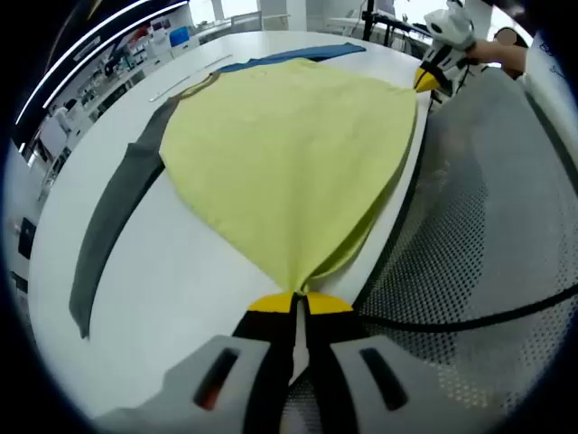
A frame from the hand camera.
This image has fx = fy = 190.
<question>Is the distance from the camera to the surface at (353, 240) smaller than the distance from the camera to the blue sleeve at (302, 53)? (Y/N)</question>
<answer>Y.</answer>
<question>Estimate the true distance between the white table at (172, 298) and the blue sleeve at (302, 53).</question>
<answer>Roughly 55.8 centimeters in a straight line.</answer>
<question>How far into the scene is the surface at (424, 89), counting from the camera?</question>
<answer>Around 22.8 centimeters.</answer>
